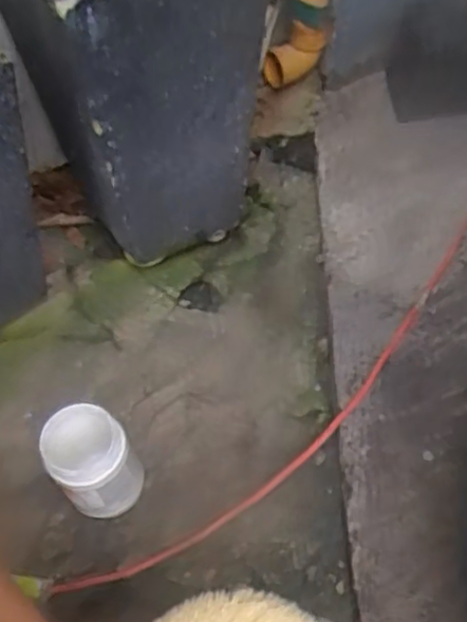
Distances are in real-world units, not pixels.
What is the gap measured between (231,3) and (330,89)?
1.624 feet

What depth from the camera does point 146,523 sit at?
84.8cm

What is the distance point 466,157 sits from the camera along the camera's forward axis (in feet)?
3.888

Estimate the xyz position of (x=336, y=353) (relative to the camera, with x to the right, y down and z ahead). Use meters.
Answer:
(0.143, 0.061, 0.925)

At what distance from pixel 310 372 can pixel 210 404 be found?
0.491 ft

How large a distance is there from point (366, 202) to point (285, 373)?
0.330m

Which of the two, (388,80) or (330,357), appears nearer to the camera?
(330,357)

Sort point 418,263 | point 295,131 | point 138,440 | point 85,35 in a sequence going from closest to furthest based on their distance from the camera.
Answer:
point 85,35 → point 138,440 → point 418,263 → point 295,131

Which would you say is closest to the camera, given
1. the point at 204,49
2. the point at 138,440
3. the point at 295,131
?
the point at 204,49

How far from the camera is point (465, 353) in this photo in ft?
3.077

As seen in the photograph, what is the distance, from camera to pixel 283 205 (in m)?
1.163

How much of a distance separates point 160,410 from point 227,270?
0.268 metres

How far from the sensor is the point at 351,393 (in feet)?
2.895

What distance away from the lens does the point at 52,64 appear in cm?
84.7

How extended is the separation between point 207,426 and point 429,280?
39.2 cm

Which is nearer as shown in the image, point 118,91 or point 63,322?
point 118,91

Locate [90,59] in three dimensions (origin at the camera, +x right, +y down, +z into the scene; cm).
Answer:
(-15.3, -26.6, 76.6)

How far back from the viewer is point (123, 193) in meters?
0.926

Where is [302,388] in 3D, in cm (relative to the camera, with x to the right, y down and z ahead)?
(9.9, 11.2, 94.6)

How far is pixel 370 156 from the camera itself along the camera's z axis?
1188 millimetres

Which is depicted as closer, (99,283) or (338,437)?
(338,437)

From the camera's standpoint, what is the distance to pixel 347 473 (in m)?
0.832

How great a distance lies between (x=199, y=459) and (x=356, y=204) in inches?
19.40
